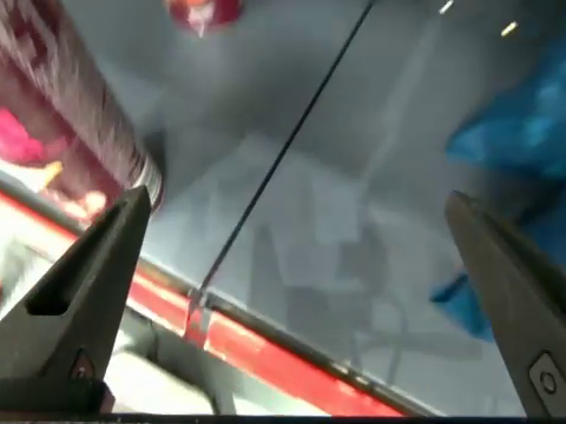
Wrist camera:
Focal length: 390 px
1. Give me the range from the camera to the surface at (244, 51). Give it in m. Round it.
0.33 meters.
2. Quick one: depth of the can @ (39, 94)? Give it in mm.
138 millimeters.
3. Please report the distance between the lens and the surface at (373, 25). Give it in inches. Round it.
14 inches.
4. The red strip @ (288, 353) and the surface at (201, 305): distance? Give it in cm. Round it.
6 centimeters.
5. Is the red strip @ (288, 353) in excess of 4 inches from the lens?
Yes.
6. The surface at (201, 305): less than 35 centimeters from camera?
Yes.
